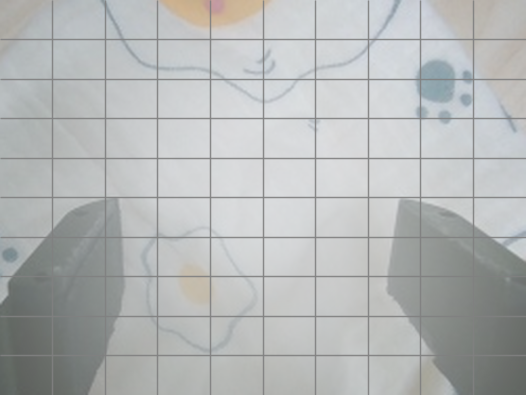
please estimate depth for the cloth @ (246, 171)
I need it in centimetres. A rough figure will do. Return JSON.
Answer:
{"answer_cm": 11}
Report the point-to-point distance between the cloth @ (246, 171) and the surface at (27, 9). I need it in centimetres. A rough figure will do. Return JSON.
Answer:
{"answer_cm": 7}
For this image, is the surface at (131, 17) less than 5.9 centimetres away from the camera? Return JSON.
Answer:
{"answer": false}
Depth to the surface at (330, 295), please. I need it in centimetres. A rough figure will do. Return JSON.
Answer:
{"answer_cm": 11}
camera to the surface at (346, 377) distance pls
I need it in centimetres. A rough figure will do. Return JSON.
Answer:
{"answer_cm": 11}
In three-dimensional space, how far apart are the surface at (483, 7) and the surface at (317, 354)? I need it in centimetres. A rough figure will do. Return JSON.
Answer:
{"answer_cm": 10}
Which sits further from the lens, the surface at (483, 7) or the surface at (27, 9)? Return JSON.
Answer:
{"answer": "surface at (483, 7)"}
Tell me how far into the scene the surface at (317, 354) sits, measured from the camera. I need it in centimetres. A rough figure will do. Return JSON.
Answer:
{"answer_cm": 11}
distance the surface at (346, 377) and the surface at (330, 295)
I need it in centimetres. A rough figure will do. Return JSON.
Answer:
{"answer_cm": 2}
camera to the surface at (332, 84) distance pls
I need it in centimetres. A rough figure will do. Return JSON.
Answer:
{"answer_cm": 11}
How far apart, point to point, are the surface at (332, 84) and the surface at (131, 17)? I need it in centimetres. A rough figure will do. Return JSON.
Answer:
{"answer_cm": 5}
